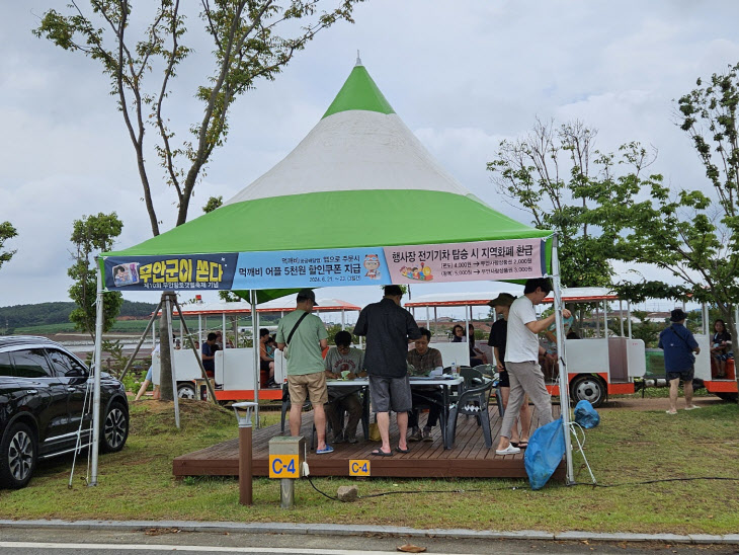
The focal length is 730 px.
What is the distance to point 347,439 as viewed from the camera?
867 centimetres

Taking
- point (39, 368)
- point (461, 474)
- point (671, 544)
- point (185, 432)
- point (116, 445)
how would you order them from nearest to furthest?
point (671, 544) < point (461, 474) < point (39, 368) < point (116, 445) < point (185, 432)

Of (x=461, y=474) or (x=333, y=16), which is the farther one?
(x=333, y=16)

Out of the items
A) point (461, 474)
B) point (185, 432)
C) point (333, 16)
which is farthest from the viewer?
point (333, 16)

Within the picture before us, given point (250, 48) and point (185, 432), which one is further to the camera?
point (250, 48)

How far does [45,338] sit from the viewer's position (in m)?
9.30

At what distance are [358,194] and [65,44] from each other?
9131 mm

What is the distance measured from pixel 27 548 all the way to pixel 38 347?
3.79m

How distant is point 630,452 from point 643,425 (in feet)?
8.29

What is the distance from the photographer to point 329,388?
8320mm

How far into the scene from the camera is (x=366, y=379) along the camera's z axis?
8.42 meters

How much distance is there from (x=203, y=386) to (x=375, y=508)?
35.6ft

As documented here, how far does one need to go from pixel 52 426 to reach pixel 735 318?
11883mm

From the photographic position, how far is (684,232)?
12.2m

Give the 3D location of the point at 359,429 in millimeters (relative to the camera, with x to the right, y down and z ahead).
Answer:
(-131, 2077, 9961)

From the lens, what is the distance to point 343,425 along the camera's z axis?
8.90 metres

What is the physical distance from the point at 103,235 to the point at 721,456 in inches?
966

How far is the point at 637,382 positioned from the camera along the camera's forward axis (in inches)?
642

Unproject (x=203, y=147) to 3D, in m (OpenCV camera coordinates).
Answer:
(-3.33, -2.62, 14.72)

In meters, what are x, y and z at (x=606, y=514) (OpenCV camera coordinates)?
(1.91, 1.91, 5.89)

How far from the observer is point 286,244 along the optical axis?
25.4ft

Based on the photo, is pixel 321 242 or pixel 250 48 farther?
pixel 250 48

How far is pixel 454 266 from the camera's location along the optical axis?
7.30 metres
